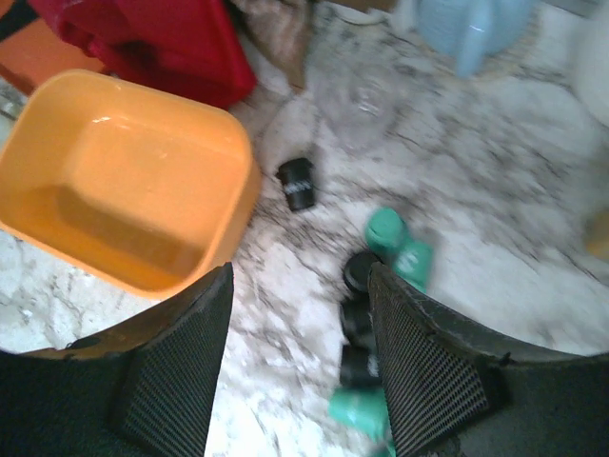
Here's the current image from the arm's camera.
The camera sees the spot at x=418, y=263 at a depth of 29 centimeters.
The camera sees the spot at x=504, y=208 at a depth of 31 centimeters.
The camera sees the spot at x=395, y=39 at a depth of 36 centimeters.
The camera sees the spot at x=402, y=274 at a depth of 28 centimeters.
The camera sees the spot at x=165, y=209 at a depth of 37 centimeters.
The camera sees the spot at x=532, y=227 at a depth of 30 centimeters.
